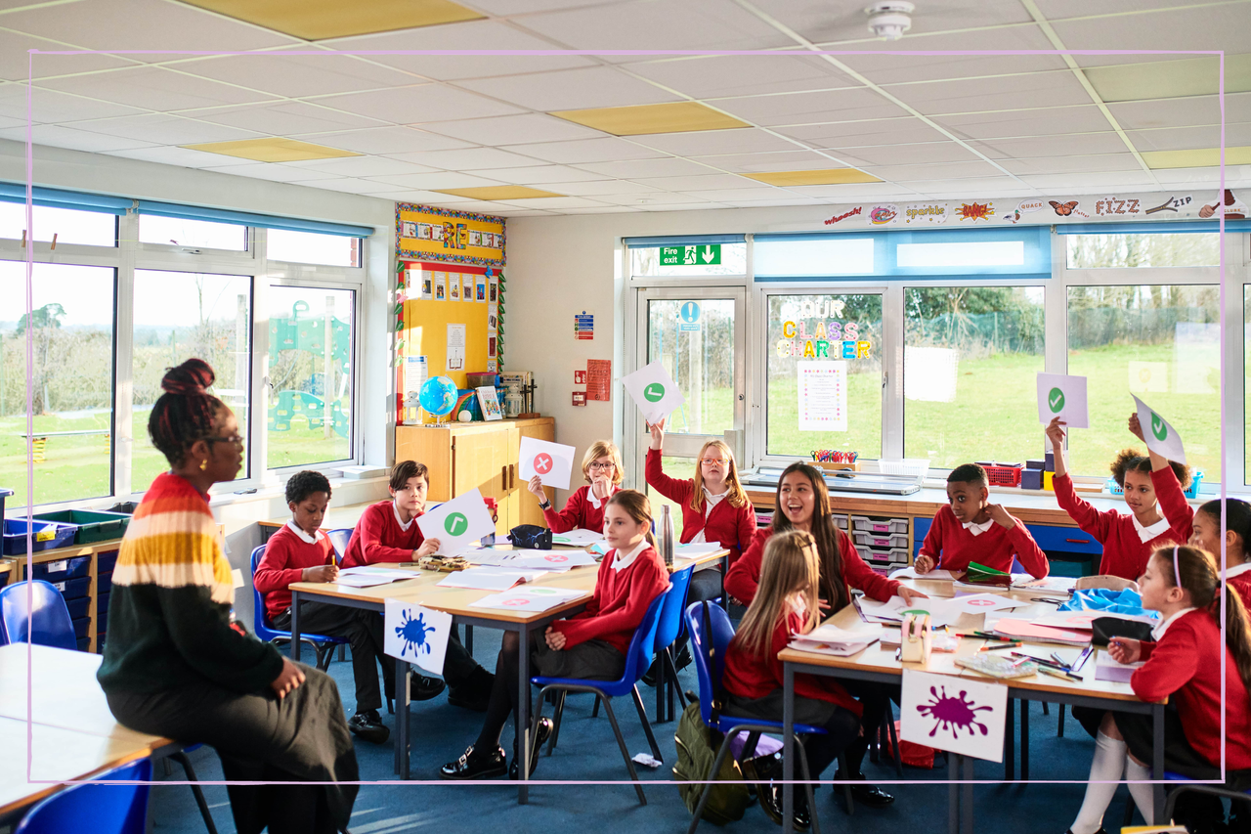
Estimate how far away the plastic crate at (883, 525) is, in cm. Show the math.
Edges: (852, 523), (907, 526)
True span ≈ 33.4 cm
Apparent span = √((907 − 852)² + (526 − 523)²) = 55 px
Focal length ≈ 990 px
Distance from the camera = focal length × true span ÷ apparent span = 990 × 33.4 ÷ 55 = 601.2 cm
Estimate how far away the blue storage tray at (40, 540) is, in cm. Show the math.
Edges: (3, 536), (75, 536)
True span ≈ 30.4 cm
Apparent span = 75 − 3 = 72 px
Distance from the camera = focal length × true span ÷ apparent span = 990 × 30.4 ÷ 72 = 418.0 cm
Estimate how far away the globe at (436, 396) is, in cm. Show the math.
Edges: (437, 375), (437, 417)
True span ≈ 28.1 cm
Apparent span = 417 − 375 = 42 px
Distance from the camera = focal length × true span ÷ apparent span = 990 × 28.1 ÷ 42 = 662.4 cm
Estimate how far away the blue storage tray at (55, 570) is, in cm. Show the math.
Edges: (32, 575), (88, 565)
True span ≈ 24.5 cm
Apparent span = √((88 − 32)² + (575 − 565)²) = 57 px
Distance from the camera = focal length × true span ÷ apparent span = 990 × 24.5 ÷ 57 = 425.5 cm
